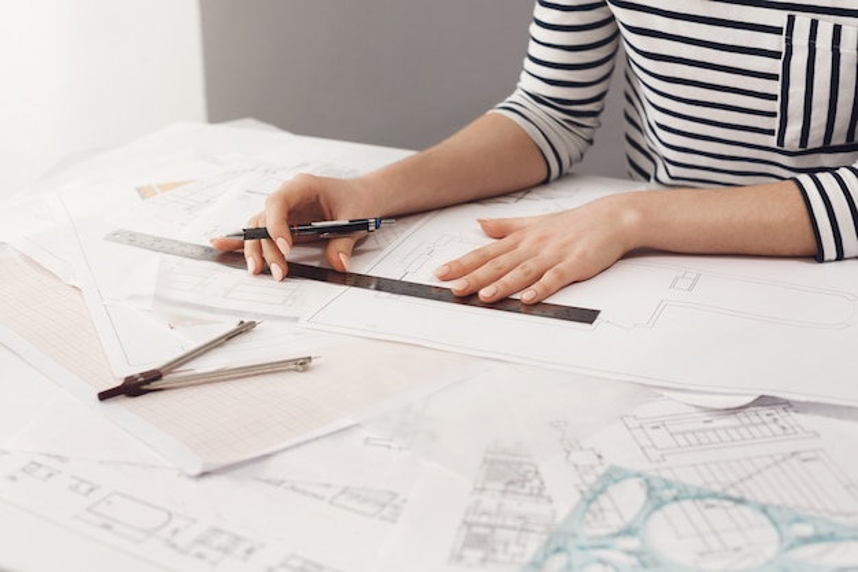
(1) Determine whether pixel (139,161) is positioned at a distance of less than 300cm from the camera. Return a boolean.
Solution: True
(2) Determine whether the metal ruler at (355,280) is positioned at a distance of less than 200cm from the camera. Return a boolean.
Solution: True
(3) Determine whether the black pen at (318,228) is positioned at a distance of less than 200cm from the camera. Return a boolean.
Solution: True
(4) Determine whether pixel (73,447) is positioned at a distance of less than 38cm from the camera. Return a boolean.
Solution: False
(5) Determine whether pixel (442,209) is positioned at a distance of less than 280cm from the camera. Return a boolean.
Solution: True
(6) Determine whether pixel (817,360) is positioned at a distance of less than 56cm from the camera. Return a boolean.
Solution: False
